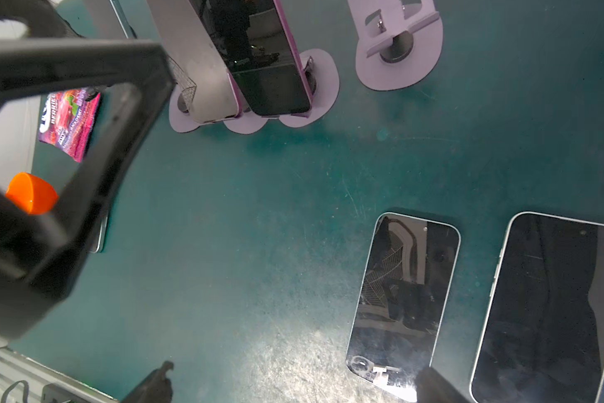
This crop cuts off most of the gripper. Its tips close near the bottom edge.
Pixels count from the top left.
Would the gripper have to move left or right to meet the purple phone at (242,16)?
left

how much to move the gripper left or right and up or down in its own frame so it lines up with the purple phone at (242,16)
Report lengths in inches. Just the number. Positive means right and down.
[-1.4, -4.9]

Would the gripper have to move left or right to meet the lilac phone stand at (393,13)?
right

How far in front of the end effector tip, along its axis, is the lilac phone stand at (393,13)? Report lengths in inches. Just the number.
8.3

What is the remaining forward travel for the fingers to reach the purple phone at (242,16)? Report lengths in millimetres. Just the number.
199

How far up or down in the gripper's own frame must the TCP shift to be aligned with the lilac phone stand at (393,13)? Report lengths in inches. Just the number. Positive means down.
-5.1

